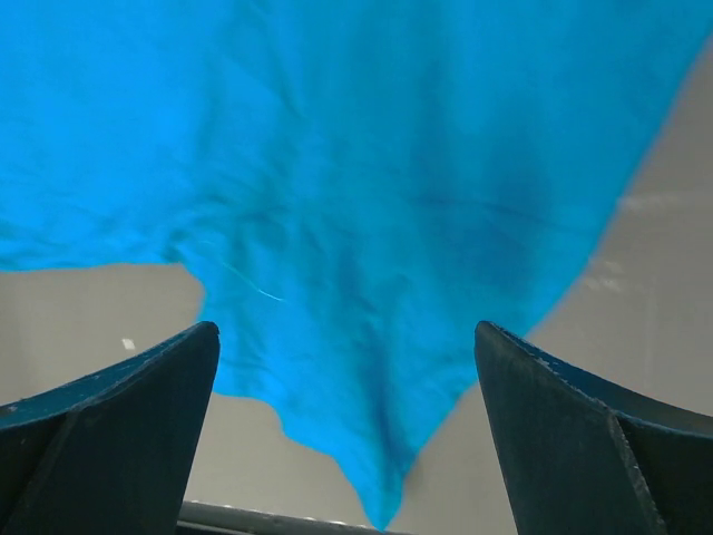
the teal cloth at (377, 175) forward distance from tips along the gripper's axis: 80 millimeters
